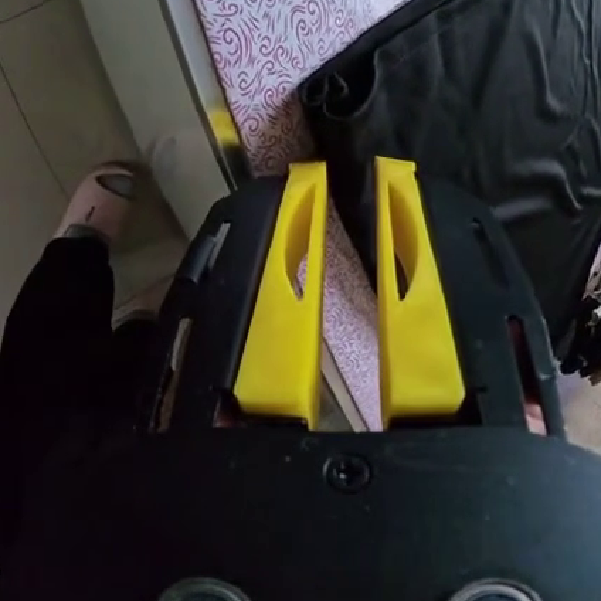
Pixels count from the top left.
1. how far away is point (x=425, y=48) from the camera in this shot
Depth: 7.1 inches.
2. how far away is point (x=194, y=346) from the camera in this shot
Depth: 3.2 inches.
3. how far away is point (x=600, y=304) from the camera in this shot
Depth: 37.3 inches.
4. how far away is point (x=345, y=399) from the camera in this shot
Depth: 13.1 inches.
